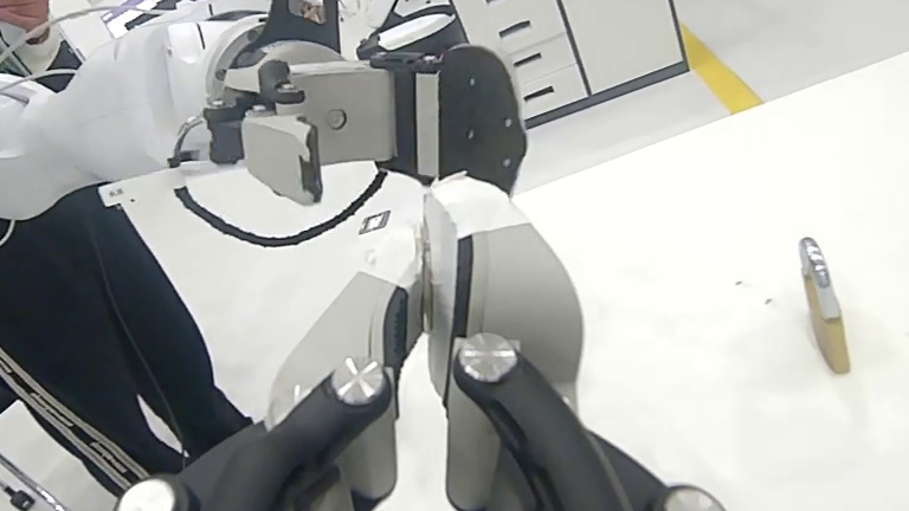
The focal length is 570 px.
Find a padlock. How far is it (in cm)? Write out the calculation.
Position in the image: (826, 309)
Edge pixels: (810, 238), (837, 374)
Size in the image = √((837 - 810)² + (374 - 238)²) = 139 px
True size ≈ 6.8 cm
Depth = focal length · true size / size in the image = 570 · 6.8 / 139 = 27.9 cm
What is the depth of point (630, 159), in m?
0.51
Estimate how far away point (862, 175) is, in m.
0.36
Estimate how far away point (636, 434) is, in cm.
29.2
